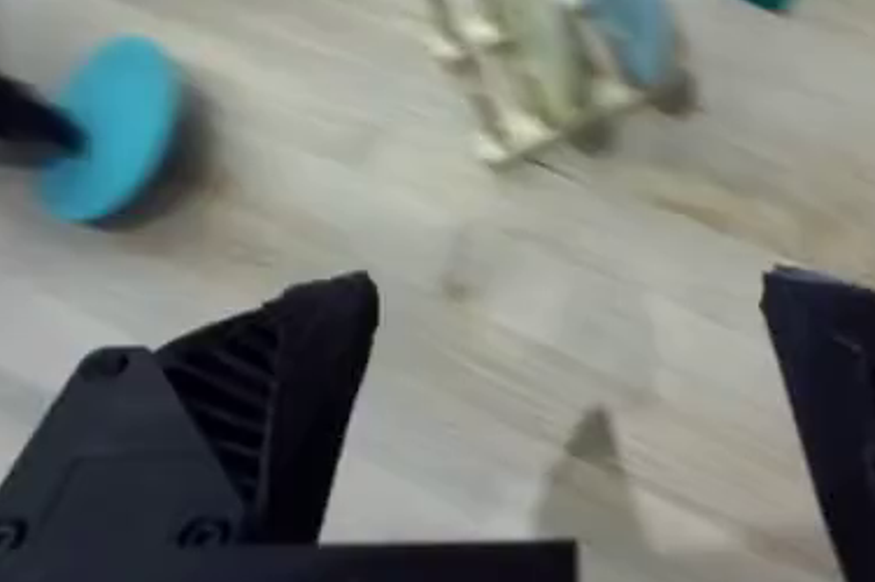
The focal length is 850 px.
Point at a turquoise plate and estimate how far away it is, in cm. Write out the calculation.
Position in the image: (112, 119)
Opposite edges: (95, 222), (134, 35)
Span in the image = √((134 - 95)² + (222 - 35)²) = 191 px
Actual span ≈ 11.6 cm
Distance from the camera = focal length × actual span / span in the image = 850 × 11.6 / 191 = 51.6 cm
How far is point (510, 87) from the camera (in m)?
0.487
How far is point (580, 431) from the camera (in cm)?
42.7
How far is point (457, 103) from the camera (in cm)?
49.4
